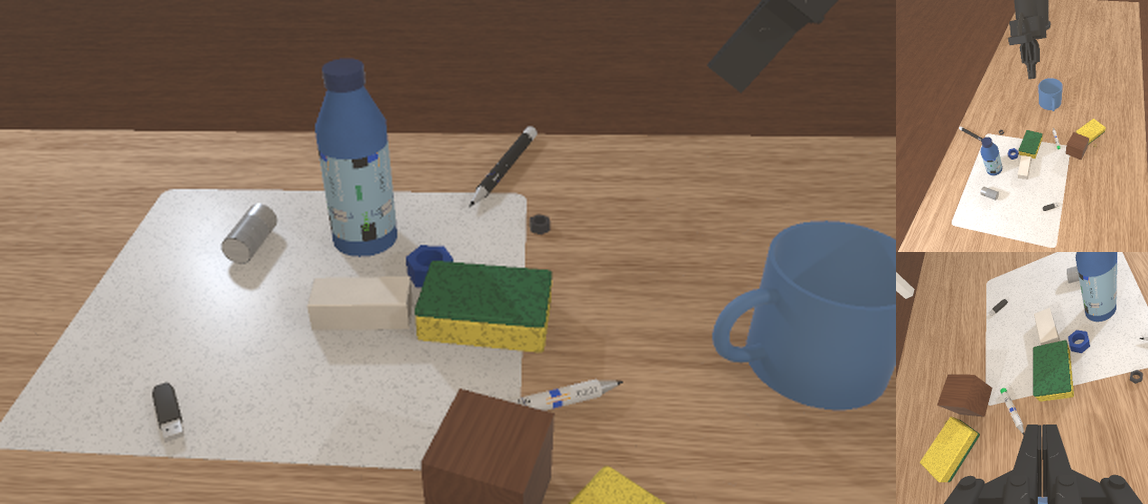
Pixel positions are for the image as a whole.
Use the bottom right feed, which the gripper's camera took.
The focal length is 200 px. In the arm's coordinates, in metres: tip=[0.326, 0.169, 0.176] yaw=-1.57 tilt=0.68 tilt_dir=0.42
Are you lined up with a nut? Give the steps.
Nut: pixel (1136, 373)
Spot straight below the gripper: (1083, 462)
Gap right in the image ~ 0.088 m
Gap up in the image ~ 0.118 m
Image right, in the arm's axes = (cos(yaw), sin(yaw)) = (cos(-1.57), sin(-1.57)) = (0.001, -1.000)
Image up, in the arm's axes = (-sin(yaw), cos(yaw)) = (1.000, 0.001)
Move = gap right * image right + gap up * image up = 0.088 * (0.001, -1.000) + 0.118 * (1.000, 0.001) = (0.118, -0.088) m
Goal = tip + move = (0.326, 0.169) + (0.118, -0.088) = (0.444, 0.081) m
Distance to move = sqrt(0.118**2 + (-0.088)**2) = 0.147 m
Lined up (within 0.02 m)? 0.147 >= 0.02, so no
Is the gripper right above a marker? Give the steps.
Marker: pixel (1013, 410)
Spot straight below the gripper: (1083, 462)
Gap right in the image ~ -0.103 m
Gap up in the image ~ 0.080 m
Image right, in the arm's axes = (cos(yaw), sin(yaw)) = (cos(-1.57), sin(-1.57)) = (0.001, -1.000)
Image up, in the arm's axes = (-sin(yaw), cos(yaw)) = (1.000, 0.001)
Move = gap right * image right + gap up * image up = -0.103 * (0.001, -1.000) + 0.080 * (1.000, 0.001) = (0.080, 0.103) m
Goal = tip + move = (0.326, 0.169) + (0.080, 0.103) = (0.406, 0.272) m
Distance to move = sqrt(0.080**2 + 0.103**2) = 0.130 m
Lined up (within 0.02 m)? 0.130 >= 0.02, so no
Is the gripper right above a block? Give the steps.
Block: pixel (966, 395)
Spot straight below the gripper: (1083, 462)
Gap right in the image ~ -0.163 m
Gap up in the image ~ 0.098 m
Image right, in the arm's axes = (cos(yaw), sin(yaw)) = (cos(-1.57), sin(-1.57)) = (0.001, -1.000)
Image up, in the arm's axes = (-sin(yaw), cos(yaw)) = (1.000, 0.001)
Move = gap right * image right + gap up * image up = -0.163 * (0.001, -1.000) + 0.098 * (1.000, 0.001) = (0.098, 0.163) m
Goal = tip + move = (0.326, 0.169) + (0.098, 0.163) = (0.424, 0.332) m
Distance to move = sqrt(0.098**2 + 0.163**2) = 0.190 m
Lined up (within 0.02 m)? 0.190 >= 0.02, so no
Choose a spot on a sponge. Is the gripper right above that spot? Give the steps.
Sponge: pixel (1052, 371)
Spot straight below the gripper: (1083, 462)
Gap right in the image ~ -0.030 m
Gap up in the image ~ 0.129 m
Image right, in the arm's axes = (cos(yaw), sin(yaw)) = (cos(-1.57), sin(-1.57)) = (0.001, -1.000)
Image up, in the arm's axes = (-sin(yaw), cos(yaw)) = (1.000, 0.001)
Move = gap right * image right + gap up * image up = -0.030 * (0.001, -1.000) + 0.129 * (1.000, 0.001) = (0.129, 0.030) m
Goal = tip + move = (0.326, 0.169) + (0.129, 0.030) = (0.455, 0.199) m
Distance to move = sqrt(0.129**2 + 0.030**2) = 0.132 m
Lined up (within 0.02 m)? 0.132 >= 0.02, so no
